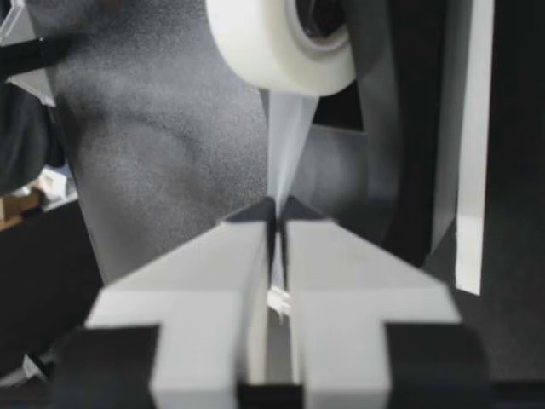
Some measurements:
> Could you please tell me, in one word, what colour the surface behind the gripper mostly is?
Grey
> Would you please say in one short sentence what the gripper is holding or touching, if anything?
The gripper is pinching a thin, translucent strip between its fingertips.
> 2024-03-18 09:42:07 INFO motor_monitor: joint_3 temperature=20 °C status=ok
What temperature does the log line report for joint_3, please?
20 °C
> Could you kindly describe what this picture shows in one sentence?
A two-fingered gripper with pale fingers and dark tips is pulling a translucent strip down from a whitish roll, against a dark grey background.
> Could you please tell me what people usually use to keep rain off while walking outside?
An umbrella or a raincoat
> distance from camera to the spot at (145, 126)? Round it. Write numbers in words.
thirty-one centimetres
